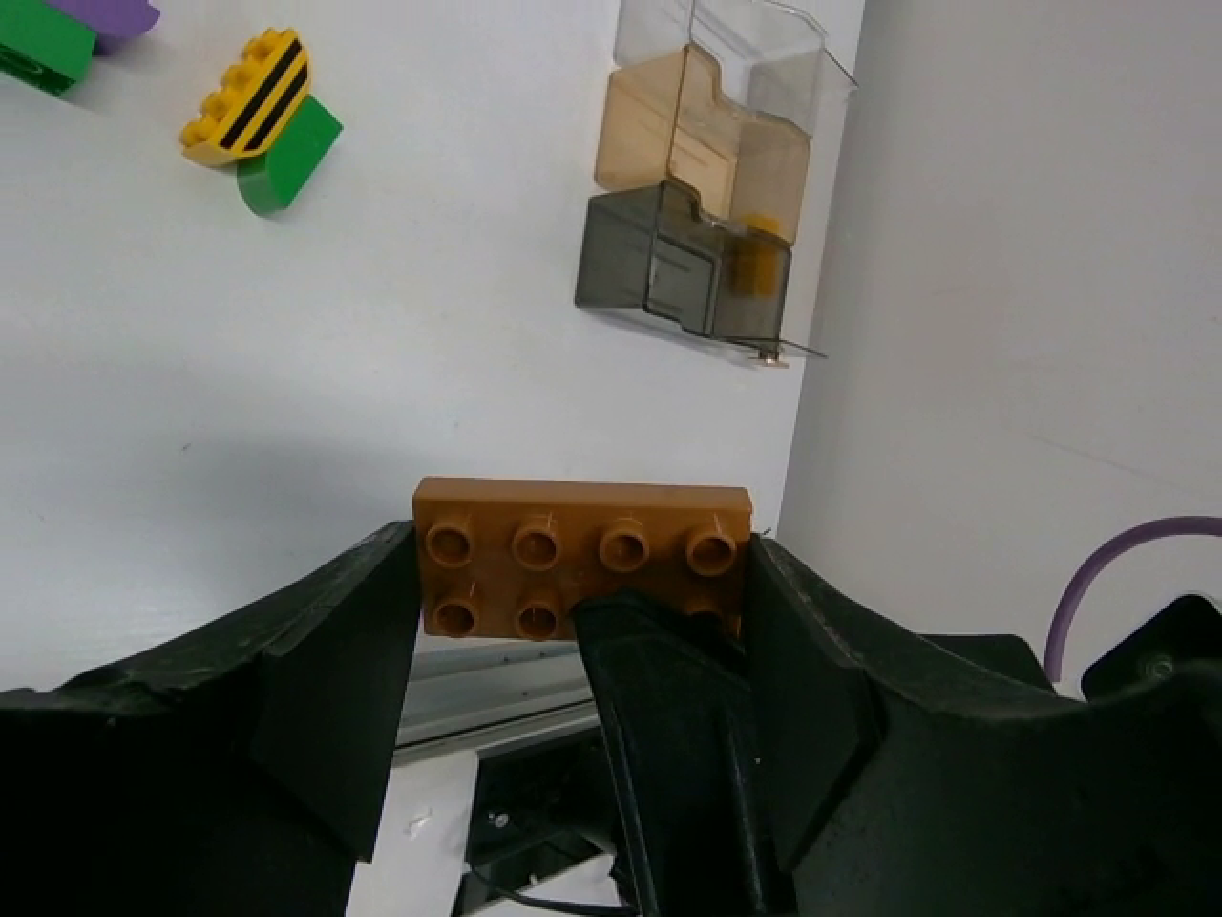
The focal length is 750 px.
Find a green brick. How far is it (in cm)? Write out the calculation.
Location: (273, 176)
Edges: (246, 201), (332, 117)
Span in pixels = sqrt((332 - 246)^2 + (201 - 117)^2) = 120 px
True span: about 5.2 cm
Depth = focal length * true span / span in pixels = 750 * 5.2 / 120 = 32.5 cm
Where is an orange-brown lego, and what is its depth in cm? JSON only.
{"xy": [516, 553], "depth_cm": 13.5}
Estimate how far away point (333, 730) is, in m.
0.10
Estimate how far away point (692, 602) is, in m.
0.14
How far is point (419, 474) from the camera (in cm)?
42.1
